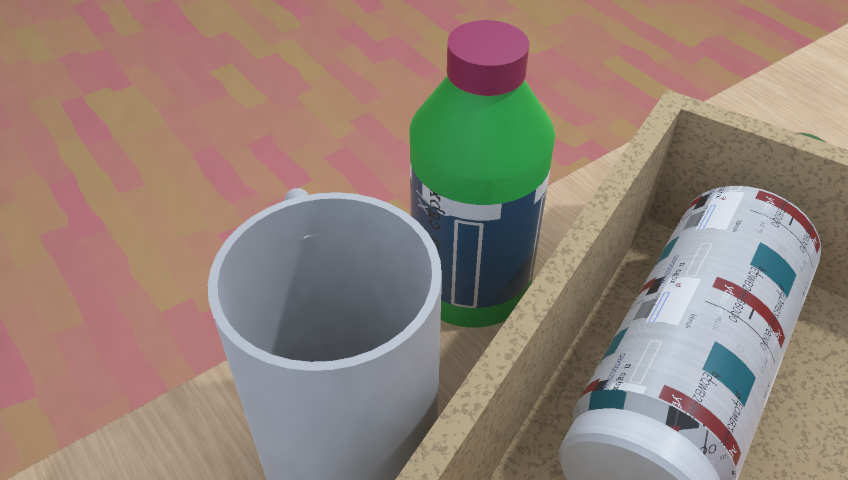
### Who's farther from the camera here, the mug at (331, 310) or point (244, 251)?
The mug at (331, 310)

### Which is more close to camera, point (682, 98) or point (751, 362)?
Point (751, 362)

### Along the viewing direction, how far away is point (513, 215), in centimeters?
31.1 cm

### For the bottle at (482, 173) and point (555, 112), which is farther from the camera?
Point (555, 112)

